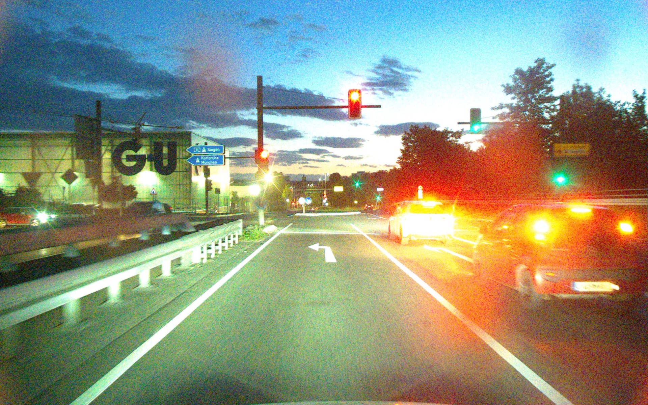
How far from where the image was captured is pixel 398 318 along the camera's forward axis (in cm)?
701

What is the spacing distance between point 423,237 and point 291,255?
17.5 feet

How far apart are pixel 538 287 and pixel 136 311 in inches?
214

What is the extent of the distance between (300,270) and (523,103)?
142 feet

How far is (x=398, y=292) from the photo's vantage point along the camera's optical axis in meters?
8.89

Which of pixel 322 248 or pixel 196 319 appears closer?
pixel 196 319

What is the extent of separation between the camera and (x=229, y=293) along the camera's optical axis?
8607 mm

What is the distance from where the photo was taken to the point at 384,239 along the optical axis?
20436mm

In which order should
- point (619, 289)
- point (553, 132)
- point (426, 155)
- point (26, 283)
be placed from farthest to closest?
point (426, 155), point (553, 132), point (619, 289), point (26, 283)

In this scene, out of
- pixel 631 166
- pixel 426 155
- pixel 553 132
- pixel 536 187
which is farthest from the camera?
pixel 426 155

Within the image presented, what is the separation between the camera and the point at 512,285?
8475mm

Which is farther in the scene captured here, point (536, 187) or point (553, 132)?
point (536, 187)

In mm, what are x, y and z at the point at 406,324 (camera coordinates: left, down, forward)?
(-947, 1464, 6705)

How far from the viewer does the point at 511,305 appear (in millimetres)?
8072

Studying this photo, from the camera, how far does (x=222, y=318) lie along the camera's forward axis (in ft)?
22.7

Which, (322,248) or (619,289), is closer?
(619,289)

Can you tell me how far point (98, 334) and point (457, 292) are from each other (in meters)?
5.35

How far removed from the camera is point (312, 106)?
2711 centimetres

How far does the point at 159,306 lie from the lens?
7.60 metres

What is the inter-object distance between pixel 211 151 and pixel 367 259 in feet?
140

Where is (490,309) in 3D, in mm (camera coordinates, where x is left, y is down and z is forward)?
(-2265, 1481, 7658)

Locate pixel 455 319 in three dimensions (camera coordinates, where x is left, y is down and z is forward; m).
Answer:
(-1.62, 1.47, 7.01)

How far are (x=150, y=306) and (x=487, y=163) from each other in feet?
177
